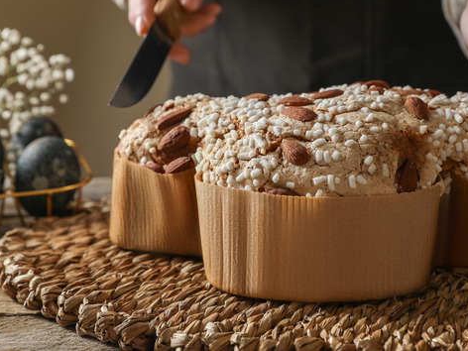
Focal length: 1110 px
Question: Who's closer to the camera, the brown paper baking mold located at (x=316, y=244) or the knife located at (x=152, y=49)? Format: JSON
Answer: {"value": "brown paper baking mold"}

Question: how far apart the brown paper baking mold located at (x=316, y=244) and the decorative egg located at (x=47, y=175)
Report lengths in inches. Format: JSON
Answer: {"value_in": 10.3}

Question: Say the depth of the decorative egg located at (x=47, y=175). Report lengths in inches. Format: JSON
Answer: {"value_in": 31.7}

